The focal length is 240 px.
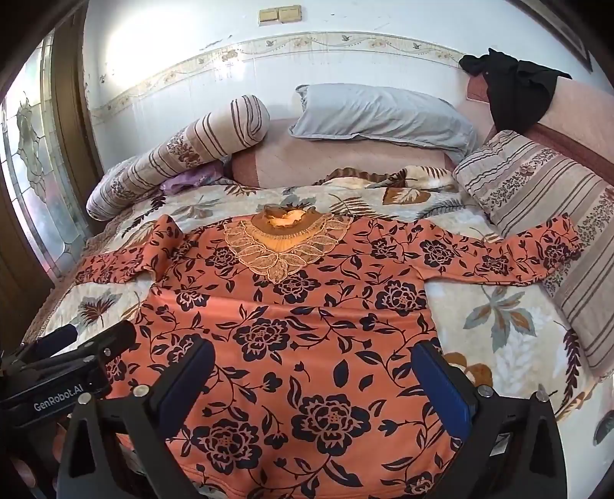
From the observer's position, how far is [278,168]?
842 millimetres

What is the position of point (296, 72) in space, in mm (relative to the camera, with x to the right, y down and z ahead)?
(-49, -821, 863)

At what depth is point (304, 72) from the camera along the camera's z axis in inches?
34.03

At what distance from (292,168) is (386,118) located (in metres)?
0.39

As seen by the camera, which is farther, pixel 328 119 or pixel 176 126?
pixel 176 126

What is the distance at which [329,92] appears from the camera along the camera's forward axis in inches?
29.72

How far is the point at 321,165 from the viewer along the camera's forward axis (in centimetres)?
82.8

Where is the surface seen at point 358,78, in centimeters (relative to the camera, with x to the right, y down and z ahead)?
(23.0, -79.1, 86.3)

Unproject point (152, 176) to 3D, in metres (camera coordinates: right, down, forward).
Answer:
(-0.563, -0.277, 0.702)

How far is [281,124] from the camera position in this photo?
79.6cm

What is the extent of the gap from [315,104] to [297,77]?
0.36m

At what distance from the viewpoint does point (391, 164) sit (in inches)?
31.39

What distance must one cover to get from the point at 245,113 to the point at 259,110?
5.1 cm

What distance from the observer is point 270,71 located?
0.86m

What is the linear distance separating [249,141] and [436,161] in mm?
695

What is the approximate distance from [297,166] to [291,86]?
0.46 meters

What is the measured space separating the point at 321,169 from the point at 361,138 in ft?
0.63

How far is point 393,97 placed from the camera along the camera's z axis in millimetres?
728

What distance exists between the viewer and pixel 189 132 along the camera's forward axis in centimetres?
65.3
